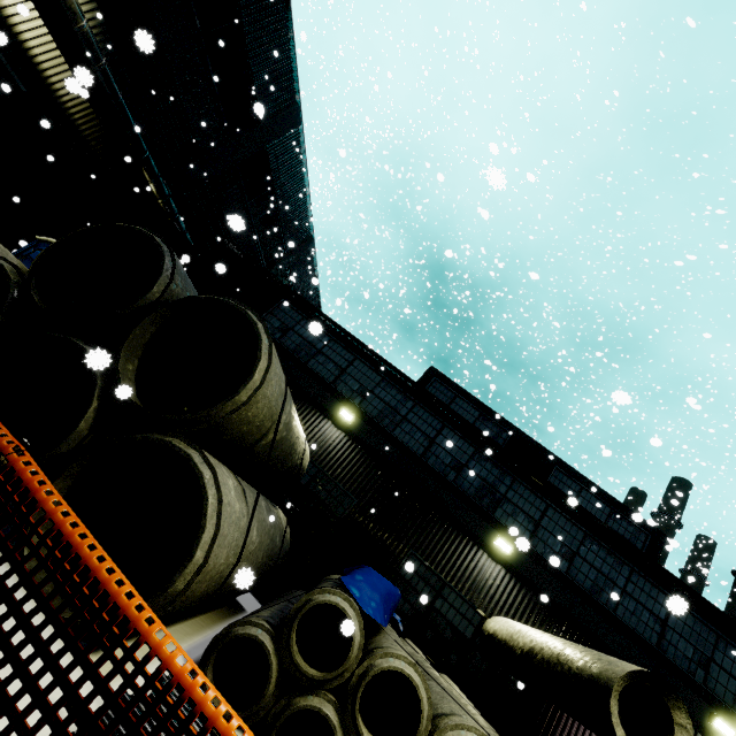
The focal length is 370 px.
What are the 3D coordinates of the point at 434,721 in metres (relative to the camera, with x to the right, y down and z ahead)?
(0.84, 4.47, 4.65)

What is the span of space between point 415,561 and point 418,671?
19.7ft

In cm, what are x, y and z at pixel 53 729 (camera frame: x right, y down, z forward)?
(-162, 186, 190)

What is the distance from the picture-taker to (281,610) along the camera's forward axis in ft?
20.1

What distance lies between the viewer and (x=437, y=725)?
454cm

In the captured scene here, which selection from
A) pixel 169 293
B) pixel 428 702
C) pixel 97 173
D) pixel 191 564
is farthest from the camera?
pixel 97 173

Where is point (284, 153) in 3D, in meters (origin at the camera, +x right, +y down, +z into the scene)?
(-4.24, -10.91, 18.72)

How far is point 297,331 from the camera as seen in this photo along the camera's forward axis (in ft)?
45.0

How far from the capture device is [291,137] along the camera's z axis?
1845cm

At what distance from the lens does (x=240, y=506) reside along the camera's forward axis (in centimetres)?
482

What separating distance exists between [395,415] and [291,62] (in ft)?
52.2

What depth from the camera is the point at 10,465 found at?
2.42 meters

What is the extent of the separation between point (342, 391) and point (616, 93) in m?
10.3

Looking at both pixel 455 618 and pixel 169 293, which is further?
pixel 455 618

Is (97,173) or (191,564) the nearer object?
(191,564)

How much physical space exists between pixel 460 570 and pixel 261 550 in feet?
21.5

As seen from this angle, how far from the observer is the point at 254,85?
50.4 feet

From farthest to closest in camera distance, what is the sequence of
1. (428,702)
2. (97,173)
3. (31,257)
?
1. (97,173)
2. (31,257)
3. (428,702)

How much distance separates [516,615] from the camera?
9.80 metres

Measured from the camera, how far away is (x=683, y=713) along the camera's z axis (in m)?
4.90

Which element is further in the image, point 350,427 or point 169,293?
point 350,427

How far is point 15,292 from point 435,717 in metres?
8.05

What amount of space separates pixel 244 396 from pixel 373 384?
27.6 feet
